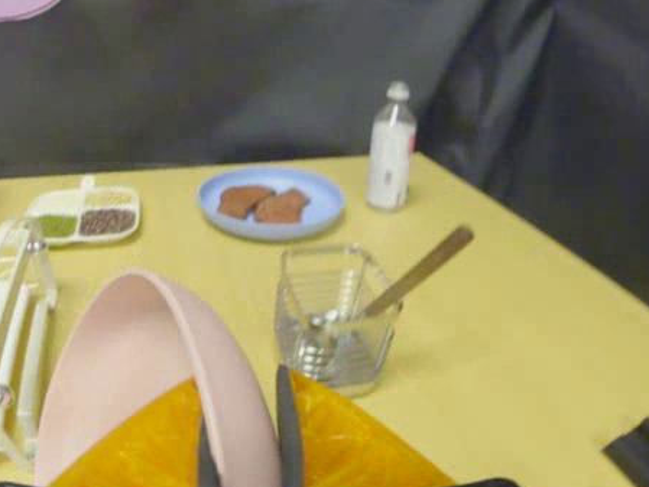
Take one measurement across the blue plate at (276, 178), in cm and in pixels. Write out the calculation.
Actual size ~ 19.5 cm
Opposite edges: (200, 204), (343, 204)
Size in pixels = 343 - 200 = 143 px
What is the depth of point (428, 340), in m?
0.396
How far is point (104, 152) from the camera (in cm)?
88.4
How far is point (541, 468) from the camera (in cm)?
24.4
